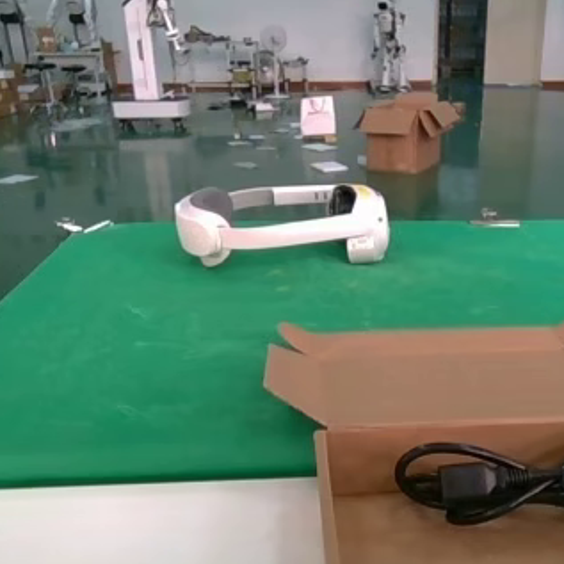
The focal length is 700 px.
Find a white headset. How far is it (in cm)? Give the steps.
Position in the image: (356, 219)
Opposite edges: (177, 227), (388, 223)
Apparent size = sqrt((388 - 177)^2 + (227 - 223)^2) = 211 px
Actual size ≈ 24.7 cm
Distance from the camera = focal length * actual size / apparent size = 700 * 24.7 / 211 = 81.9 cm
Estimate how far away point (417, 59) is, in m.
6.489
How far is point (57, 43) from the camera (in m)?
5.803
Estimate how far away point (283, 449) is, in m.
0.475
